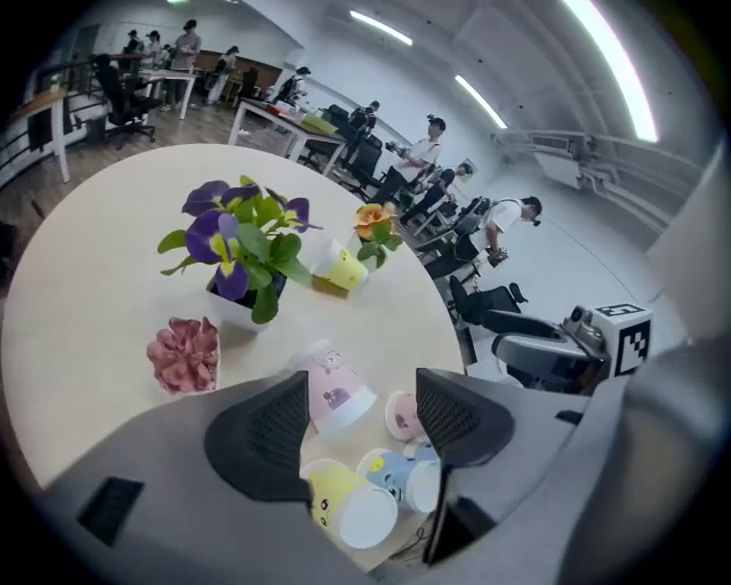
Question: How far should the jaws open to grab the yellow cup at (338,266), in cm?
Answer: 5.4 cm

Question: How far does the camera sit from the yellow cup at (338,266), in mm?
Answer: 265 mm

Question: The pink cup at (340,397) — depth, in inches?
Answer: 5.5 in

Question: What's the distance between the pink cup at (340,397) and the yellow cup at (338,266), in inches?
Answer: 7.2 in

